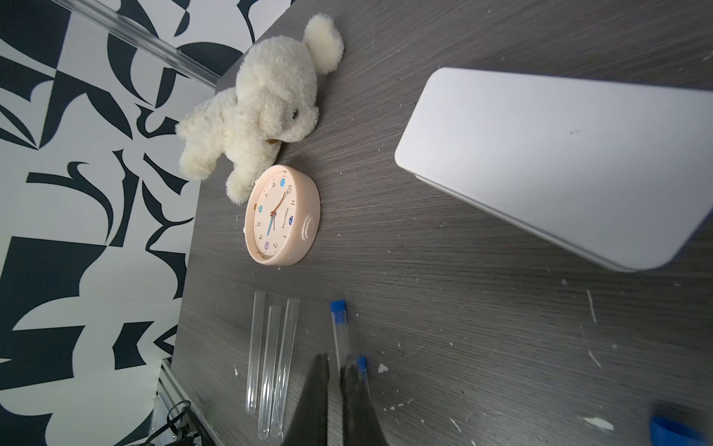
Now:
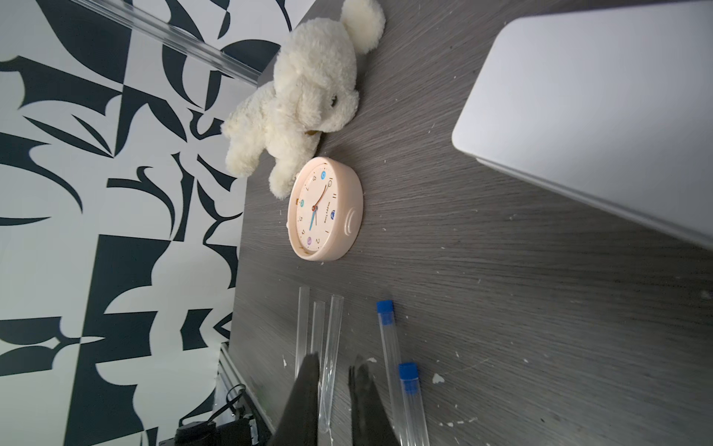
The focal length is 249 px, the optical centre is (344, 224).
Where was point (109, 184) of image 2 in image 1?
[30, 179]
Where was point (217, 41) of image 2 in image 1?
[173, 39]
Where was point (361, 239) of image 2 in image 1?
[317, 244]
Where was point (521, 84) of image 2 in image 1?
[444, 119]
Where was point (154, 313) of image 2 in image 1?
[80, 329]
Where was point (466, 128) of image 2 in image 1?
[405, 149]
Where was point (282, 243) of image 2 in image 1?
[238, 249]
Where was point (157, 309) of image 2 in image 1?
[84, 324]
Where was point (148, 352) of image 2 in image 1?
[70, 374]
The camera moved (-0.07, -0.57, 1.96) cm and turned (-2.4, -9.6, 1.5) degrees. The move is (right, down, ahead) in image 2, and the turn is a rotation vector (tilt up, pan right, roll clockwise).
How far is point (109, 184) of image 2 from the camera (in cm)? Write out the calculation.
Match in image 1: (30, 179)
Lens distortion: small
With the camera's turn undone = (30, 179) rotated by (2.4, 9.6, -1.5) degrees = (117, 183)
Shift in x = 117 − 109 = 8 px, too small to triangulate
Depth by eye ≈ 55.1 cm
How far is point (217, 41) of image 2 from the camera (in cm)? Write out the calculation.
Match in image 1: (173, 39)
Lens distortion: small, but non-square pixels can throw off triangulation
Depth by eye ≈ 66.4 cm
